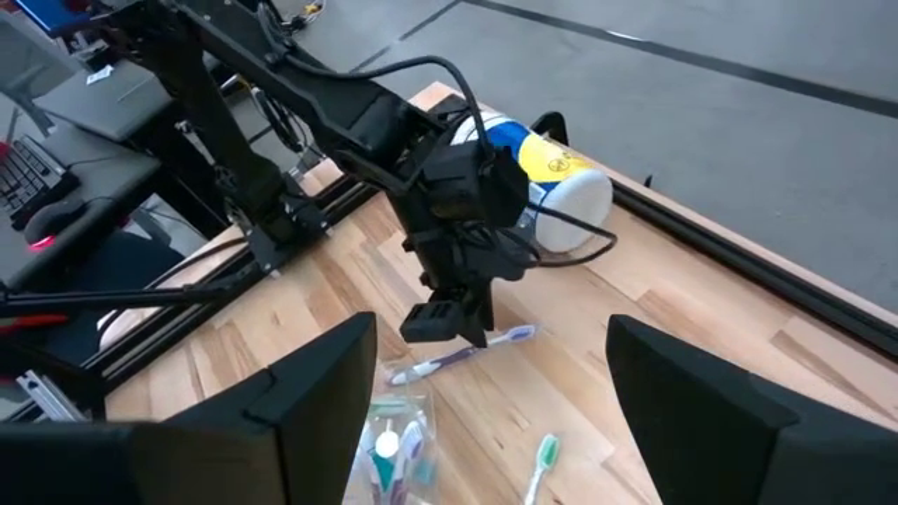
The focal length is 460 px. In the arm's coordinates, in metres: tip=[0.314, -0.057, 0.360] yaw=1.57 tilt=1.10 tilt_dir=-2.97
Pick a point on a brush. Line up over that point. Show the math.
Brush: at (466, 352)
Where the gripper would land: below the image
Gap right in the image ≈ -0.113 m
Gap up in the image ≈ 0.204 m
Image right, in the arm's axes = (cos(yaw), sin(yaw)) = (cos(1.57), sin(1.57)) = (0.001, 1.000)
Image up, in the arm's axes = (-sin(yaw), cos(yaw)) = (-1.000, 0.001)
Move = gap right × image right + gap up × image up = -0.113 × (0.001, 1.000) + 0.204 × (-1.000, 0.001) = (-0.204, -0.113) m
Target = tip + move = (0.314, -0.057) + (-0.204, -0.113) = (0.110, -0.170) m
Length of the move = √((-0.204)² + (-0.113)²) = 0.233 m
Already lined up (within 0.02 m)? 0.233 ≥ 0.02, so no
